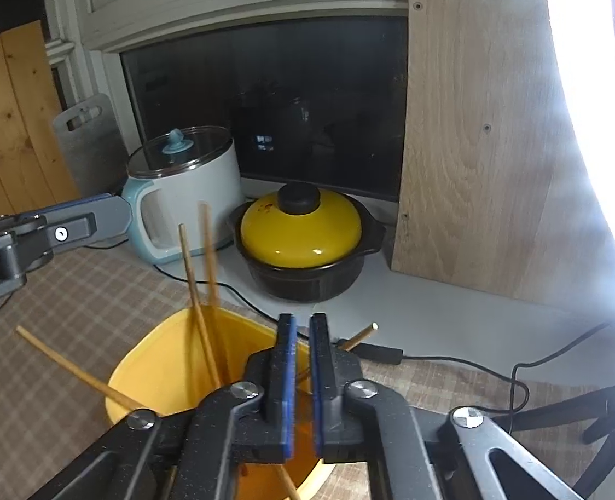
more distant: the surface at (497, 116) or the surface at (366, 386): The surface at (497, 116)
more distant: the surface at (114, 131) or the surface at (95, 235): The surface at (114, 131)
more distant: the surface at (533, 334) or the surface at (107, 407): The surface at (533, 334)
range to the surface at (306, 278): 36 centimetres
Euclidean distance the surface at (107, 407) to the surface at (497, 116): 41 centimetres
